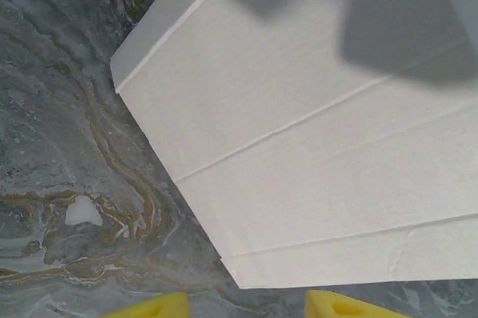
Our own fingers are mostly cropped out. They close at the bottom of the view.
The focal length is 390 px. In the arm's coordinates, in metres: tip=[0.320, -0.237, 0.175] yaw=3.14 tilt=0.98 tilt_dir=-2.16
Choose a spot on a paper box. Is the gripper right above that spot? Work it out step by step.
Paper box: at (335, 90)
Spot straight below the gripper: (61, 302)
Offset right in the picture ≈ 0.052 m
Offset up in the picture ≈ 0.081 m
Picture right, in the arm's axes = (cos(yaw), sin(yaw)) = (cos(3.14), sin(3.14)) = (-1.000, 0.002)
Picture up, in the arm's axes = (-sin(yaw), cos(yaw)) = (-0.002, -1.000)
Move = offset right × picture right + offset up × picture up = 0.052 × (-1.000, 0.002) + 0.081 × (-0.002, -1.000) = (-0.052, -0.081) m
Target = tip + move = (0.320, -0.237) + (-0.052, -0.081) = (0.268, -0.318) m
Length of the move = √((-0.052)² + (-0.081)²) = 0.096 m
Lined up (within 0.02 m)? 0.096 ≥ 0.02, so no
